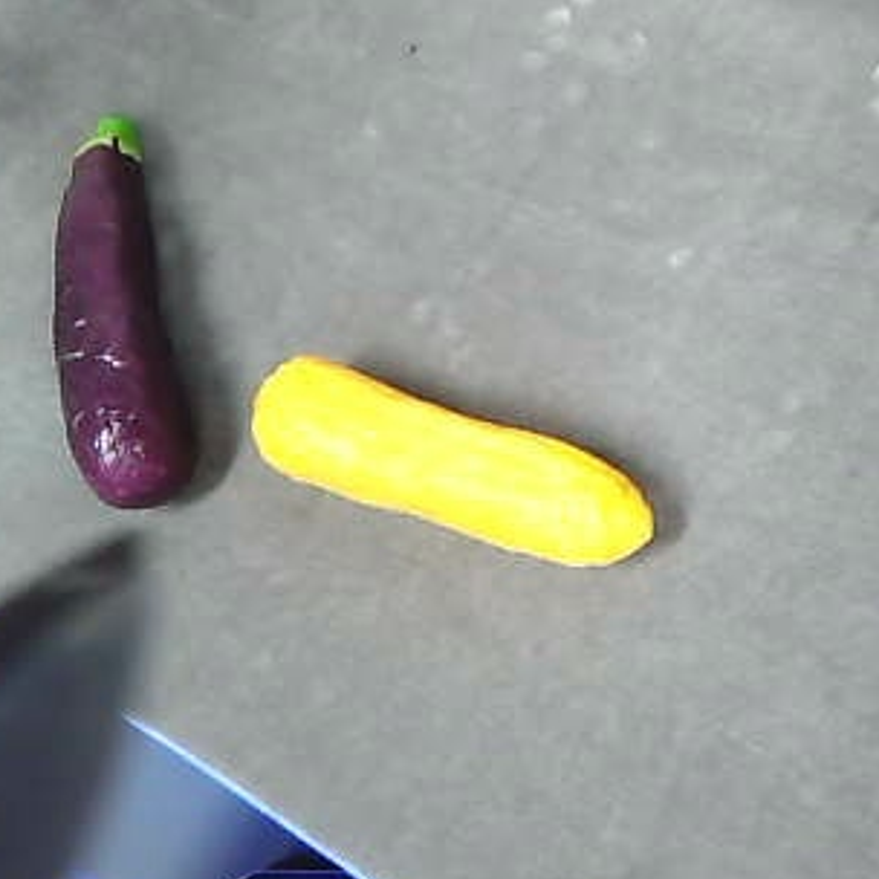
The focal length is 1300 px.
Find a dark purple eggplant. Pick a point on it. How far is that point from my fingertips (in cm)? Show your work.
Where the fingertips would meet: at (536, 562), depth ≈ 13.4 cm
Dark purple eggplant: at (119, 380), depth ≈ 42.6 cm
Forward = object depth - fingertip depth = 42.6 - 13.4 = 29.2 cm
Right of the fingertips ≈ -13.6 cm
Down from the fingertips ≈ -0.3 cm
Total distance = sqrt(forward^2 + right^2 + down^2) = sqrt(29.2^2 + (-13.6)^2 + (-0.3)^2) = 32.2 cm
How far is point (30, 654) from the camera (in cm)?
10.3
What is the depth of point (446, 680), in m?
0.397
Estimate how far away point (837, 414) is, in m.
0.404
